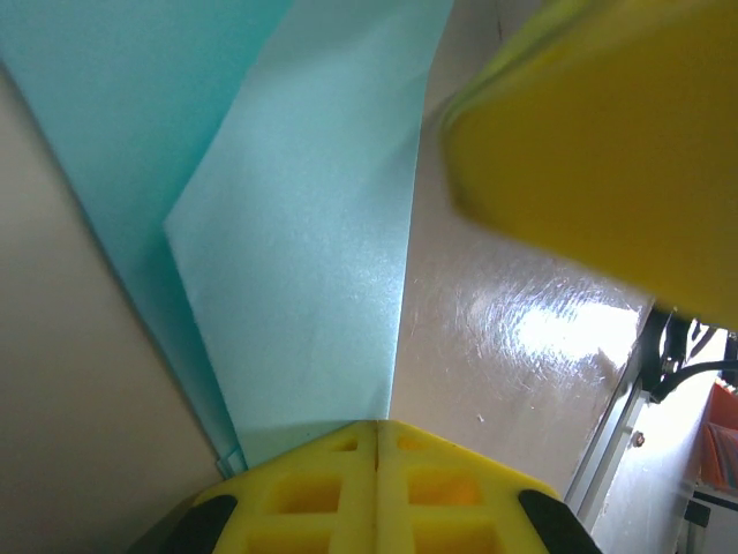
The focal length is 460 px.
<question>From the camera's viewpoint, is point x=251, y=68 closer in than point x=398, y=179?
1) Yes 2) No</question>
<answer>1</answer>
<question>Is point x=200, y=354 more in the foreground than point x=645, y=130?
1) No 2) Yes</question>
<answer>1</answer>
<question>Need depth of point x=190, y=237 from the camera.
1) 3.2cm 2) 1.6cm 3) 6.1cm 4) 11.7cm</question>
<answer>3</answer>
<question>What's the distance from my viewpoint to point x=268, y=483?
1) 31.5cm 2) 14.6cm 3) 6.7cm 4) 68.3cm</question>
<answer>3</answer>
